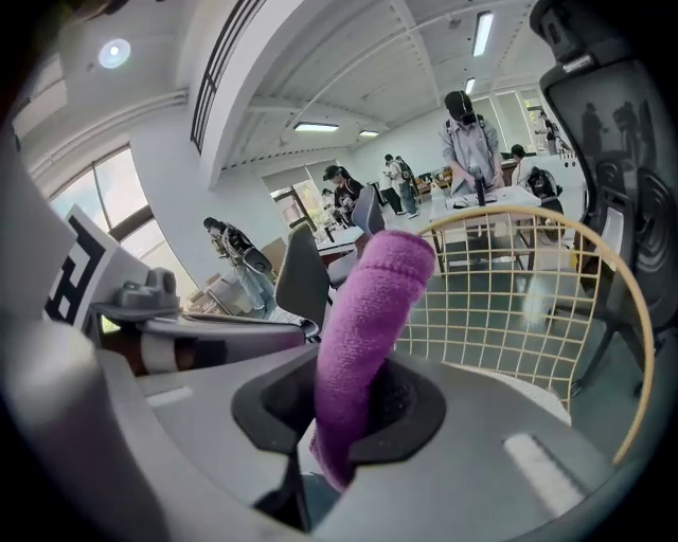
is pixel (269,277) closer than 20 ft to the camera
Write 1 for yes and 0 for no.
1
I want the depth gap: how far behind the cloth at (371,307) is pixel (226,204)?
8.8 ft
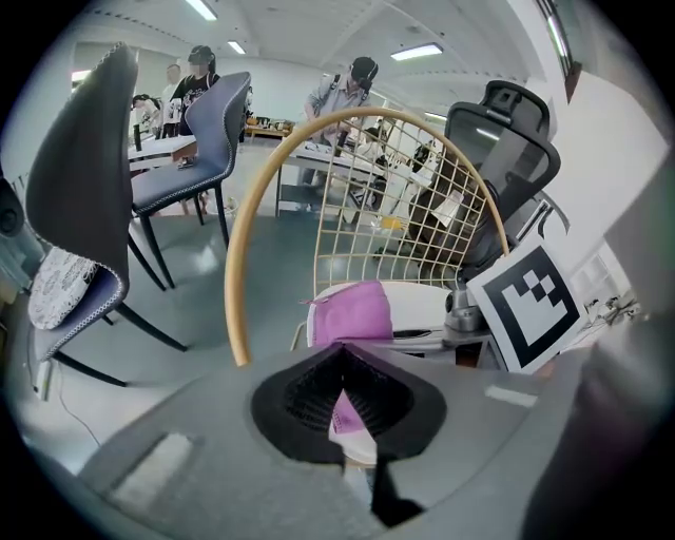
is pixel (347,296) closer than 0.8 ft to the camera
Write 1 for yes and 0 for no.
1
I want the depth gap: how far behind pixel (219,325) is pixel (281,281)?
0.7 ft
